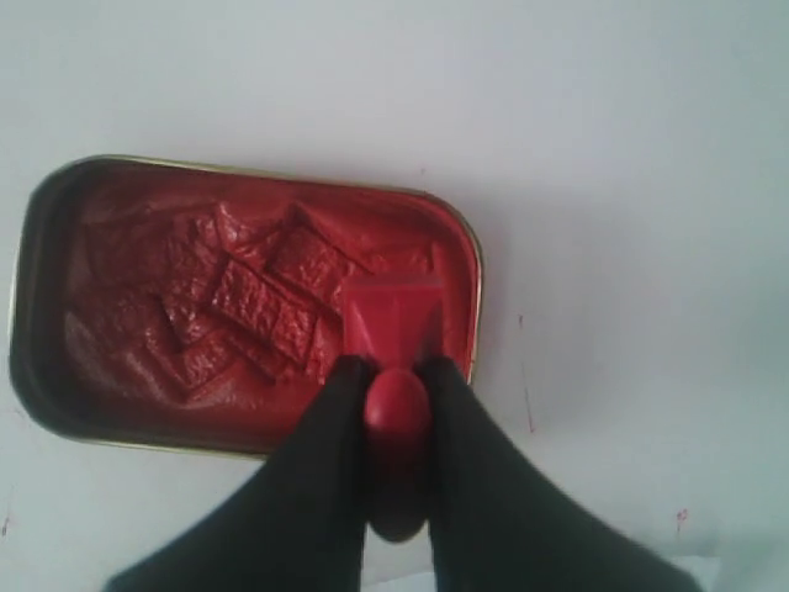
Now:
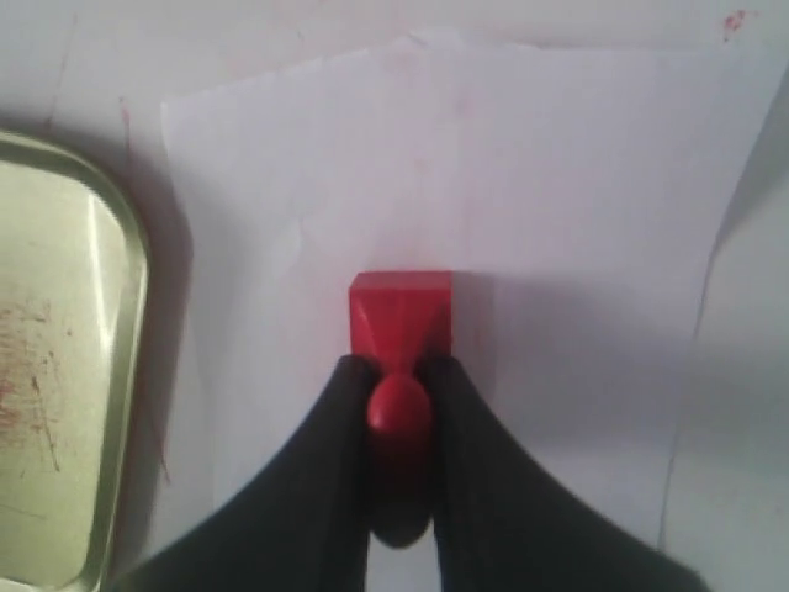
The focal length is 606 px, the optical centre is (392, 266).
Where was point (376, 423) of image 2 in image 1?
moved
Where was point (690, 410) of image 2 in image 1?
out of view
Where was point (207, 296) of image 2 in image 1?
out of view
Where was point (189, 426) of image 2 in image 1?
out of view
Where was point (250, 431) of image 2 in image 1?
out of view
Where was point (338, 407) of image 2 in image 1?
on the gripper
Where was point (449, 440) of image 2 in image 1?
on the gripper
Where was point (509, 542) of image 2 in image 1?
on the gripper
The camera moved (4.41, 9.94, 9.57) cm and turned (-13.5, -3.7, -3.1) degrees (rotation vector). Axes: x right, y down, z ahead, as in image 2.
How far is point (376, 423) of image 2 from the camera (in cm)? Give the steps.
Match in image 1: it moved, so can't triangulate
Depth ≈ 9.7 cm
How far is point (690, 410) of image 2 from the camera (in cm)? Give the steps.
Match in image 1: out of view, so can't triangulate
Depth ≈ 12.9 cm
